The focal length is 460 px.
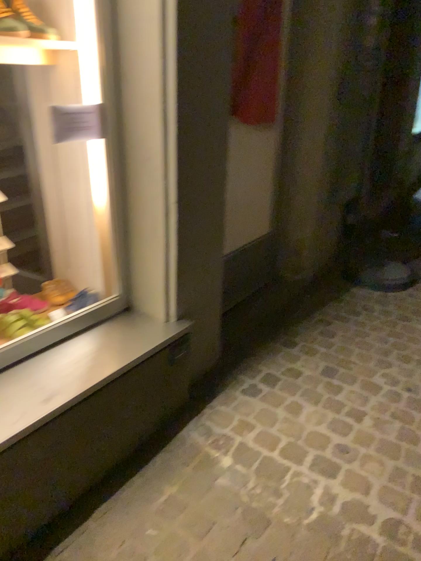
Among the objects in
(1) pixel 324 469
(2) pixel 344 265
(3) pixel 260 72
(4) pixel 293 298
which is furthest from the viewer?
(2) pixel 344 265

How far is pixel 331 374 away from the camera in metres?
2.19

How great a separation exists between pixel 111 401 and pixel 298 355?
1.09 meters

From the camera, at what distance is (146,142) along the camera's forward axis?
1606 millimetres

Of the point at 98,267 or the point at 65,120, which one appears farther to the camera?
the point at 98,267

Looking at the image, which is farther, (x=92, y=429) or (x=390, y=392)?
(x=390, y=392)

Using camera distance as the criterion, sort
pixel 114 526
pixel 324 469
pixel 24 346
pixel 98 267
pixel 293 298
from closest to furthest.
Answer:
1. pixel 114 526
2. pixel 24 346
3. pixel 324 469
4. pixel 98 267
5. pixel 293 298

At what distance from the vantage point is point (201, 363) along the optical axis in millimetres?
2150

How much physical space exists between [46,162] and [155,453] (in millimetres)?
1291

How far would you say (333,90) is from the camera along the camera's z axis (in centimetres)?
271

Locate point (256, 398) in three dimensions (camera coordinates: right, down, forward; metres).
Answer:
(0.21, 0.55, 2.03)

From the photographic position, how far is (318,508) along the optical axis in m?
1.53

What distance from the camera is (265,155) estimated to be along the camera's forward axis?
9.22 ft

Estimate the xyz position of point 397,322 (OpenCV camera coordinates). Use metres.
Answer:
(1.05, 0.27, 2.59)

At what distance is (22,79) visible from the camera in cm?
186

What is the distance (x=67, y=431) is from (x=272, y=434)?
806 mm

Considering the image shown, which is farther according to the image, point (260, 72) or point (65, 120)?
point (260, 72)

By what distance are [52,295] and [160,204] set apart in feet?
2.11

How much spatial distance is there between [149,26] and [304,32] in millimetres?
1406

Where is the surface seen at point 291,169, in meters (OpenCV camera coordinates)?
(0.51, -0.65, 2.86)

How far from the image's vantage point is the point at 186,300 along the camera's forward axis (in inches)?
77.0

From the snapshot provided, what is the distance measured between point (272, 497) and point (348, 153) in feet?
6.91

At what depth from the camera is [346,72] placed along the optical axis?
270 cm
